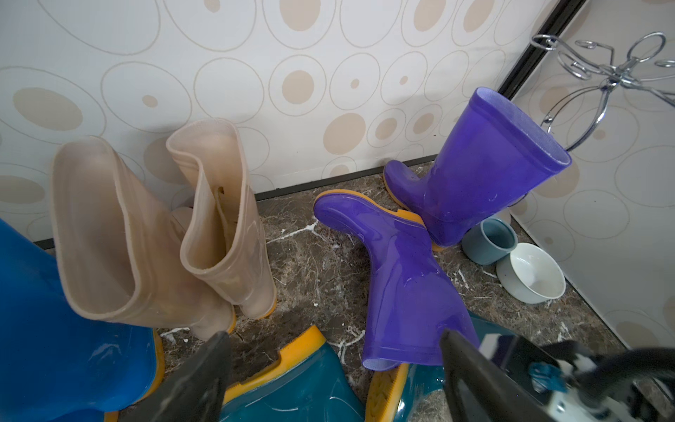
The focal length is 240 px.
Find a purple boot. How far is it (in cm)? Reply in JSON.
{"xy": [416, 305], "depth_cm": 33.4}
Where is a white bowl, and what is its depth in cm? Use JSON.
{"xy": [540, 282], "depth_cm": 49.2}
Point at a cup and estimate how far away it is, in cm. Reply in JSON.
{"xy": [481, 247], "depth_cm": 47.7}
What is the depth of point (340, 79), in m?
0.434
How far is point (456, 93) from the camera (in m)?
0.572
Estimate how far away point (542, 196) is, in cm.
60.0
